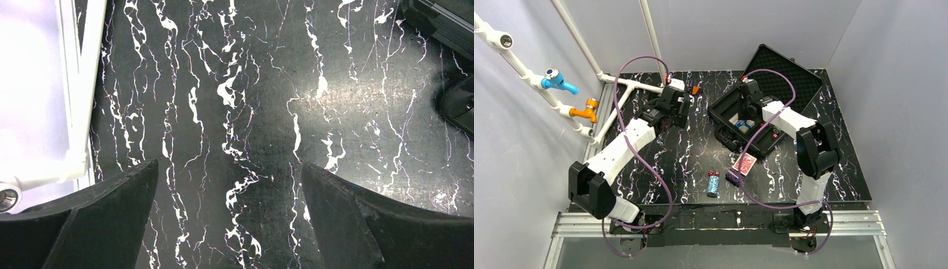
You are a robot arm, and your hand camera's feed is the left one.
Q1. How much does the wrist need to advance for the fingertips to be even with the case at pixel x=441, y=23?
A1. About 14.9 centimeters.

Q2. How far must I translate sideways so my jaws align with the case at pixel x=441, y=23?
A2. 20.3 centimeters right.

